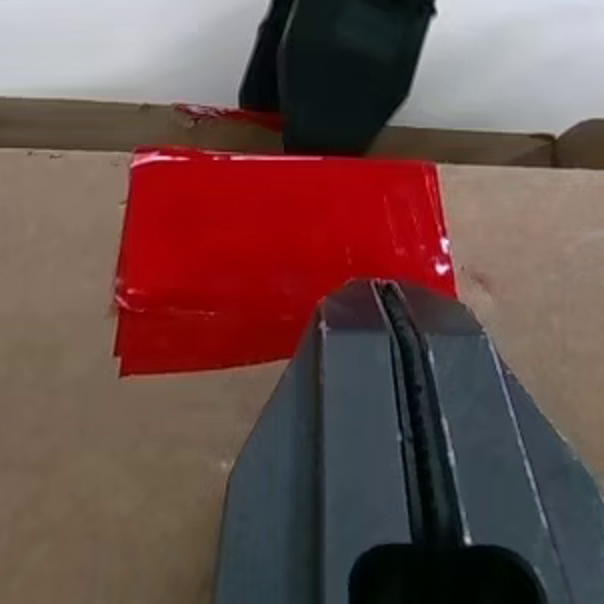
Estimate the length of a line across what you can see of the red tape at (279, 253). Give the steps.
True size ≈ 4.6 cm
Endpoints: (119, 263), (449, 244)
Size in the image = √((449 − 119)² + (263 − 244)²) = 331 px
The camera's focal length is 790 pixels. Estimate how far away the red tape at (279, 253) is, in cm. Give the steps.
Depth = focal length × true size / size in the image = 790 × 4.6 / 331 = 11.0 cm
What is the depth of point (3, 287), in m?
0.103
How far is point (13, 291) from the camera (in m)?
0.103
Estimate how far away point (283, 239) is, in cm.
11.1
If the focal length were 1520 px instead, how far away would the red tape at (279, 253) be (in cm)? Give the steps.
Depth = focal length × true size / size in the image = 1520 × 4.6 / 331 = 21.1 cm
